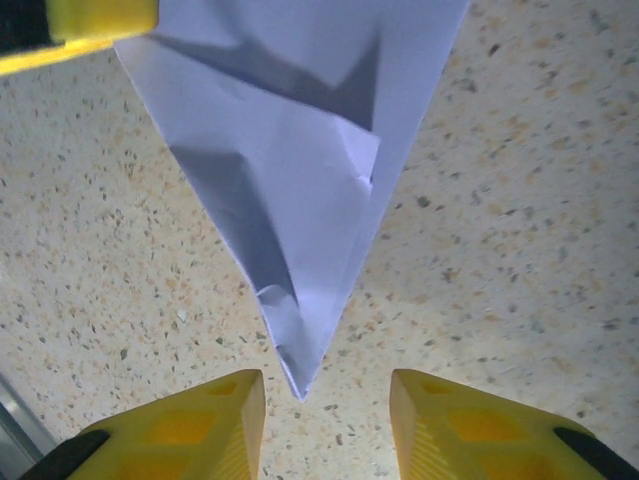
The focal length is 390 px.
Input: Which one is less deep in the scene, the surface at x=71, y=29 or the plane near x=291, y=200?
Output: The surface at x=71, y=29.
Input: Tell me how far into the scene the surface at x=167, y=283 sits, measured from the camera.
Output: 15.6 centimetres.
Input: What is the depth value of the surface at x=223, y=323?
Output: 14.9 centimetres.
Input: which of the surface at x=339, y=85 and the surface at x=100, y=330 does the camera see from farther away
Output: The surface at x=100, y=330.
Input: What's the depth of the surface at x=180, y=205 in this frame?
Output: 15.2 centimetres.
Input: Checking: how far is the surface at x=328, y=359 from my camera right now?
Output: 13.6 centimetres.
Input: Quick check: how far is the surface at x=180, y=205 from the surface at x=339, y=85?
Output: 7.5 centimetres.
